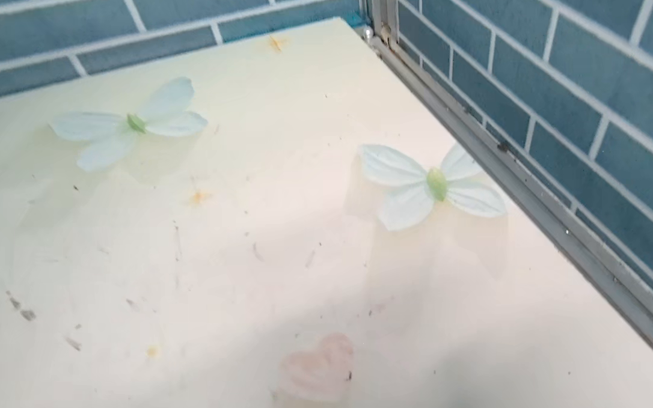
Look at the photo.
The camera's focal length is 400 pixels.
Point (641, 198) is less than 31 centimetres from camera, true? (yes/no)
Yes
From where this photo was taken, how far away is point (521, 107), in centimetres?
Roughly 31.5 centimetres.
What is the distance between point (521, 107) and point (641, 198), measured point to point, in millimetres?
122 millimetres or so.
